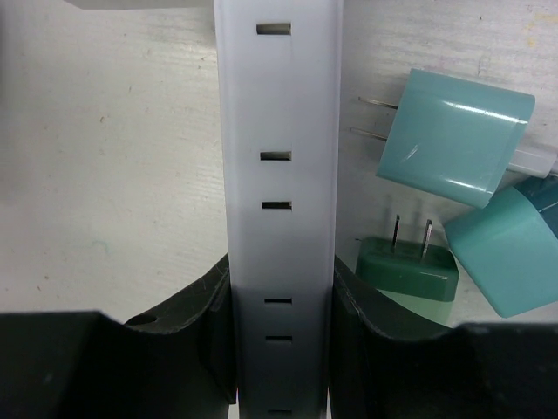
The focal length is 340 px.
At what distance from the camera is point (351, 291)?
94 mm

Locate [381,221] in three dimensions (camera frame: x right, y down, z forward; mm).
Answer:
(45, 3, 162)

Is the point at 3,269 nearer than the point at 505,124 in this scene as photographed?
No

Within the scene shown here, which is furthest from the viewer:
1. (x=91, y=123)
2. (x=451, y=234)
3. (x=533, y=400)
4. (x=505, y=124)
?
(x=91, y=123)

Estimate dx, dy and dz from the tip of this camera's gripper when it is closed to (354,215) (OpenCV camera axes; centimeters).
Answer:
(3.4, -1.8, 1.6)

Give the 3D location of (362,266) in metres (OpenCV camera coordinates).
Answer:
(0.033, 0.022, 0.148)

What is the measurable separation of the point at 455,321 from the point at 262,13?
0.16 metres

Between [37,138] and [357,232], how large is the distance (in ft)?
0.66

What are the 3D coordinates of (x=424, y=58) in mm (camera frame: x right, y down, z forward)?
(56, -63, 137)

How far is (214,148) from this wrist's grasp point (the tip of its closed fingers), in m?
0.07

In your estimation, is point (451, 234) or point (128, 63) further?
point (128, 63)

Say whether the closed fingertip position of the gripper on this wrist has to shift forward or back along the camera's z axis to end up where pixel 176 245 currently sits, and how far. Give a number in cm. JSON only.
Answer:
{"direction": "forward", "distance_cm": 5.4}

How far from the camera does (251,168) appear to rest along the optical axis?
0.09 meters

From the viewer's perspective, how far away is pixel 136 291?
225 millimetres

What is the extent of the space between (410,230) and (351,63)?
0.08 meters

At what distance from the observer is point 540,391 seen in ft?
0.10

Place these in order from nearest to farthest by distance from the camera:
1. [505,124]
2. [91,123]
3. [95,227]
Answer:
[505,124]
[91,123]
[95,227]

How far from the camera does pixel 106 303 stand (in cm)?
23.7

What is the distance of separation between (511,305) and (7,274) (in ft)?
1.08

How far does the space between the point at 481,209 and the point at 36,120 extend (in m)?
0.25

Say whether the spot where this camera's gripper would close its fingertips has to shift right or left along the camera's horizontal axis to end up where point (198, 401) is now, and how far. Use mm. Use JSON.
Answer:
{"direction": "left", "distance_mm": 17}

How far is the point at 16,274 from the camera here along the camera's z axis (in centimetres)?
25.8

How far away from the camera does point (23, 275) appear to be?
256mm

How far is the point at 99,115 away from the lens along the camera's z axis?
19.2 cm

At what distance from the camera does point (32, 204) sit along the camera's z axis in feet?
0.75

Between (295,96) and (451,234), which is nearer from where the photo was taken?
(295,96)

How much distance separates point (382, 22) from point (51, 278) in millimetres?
267
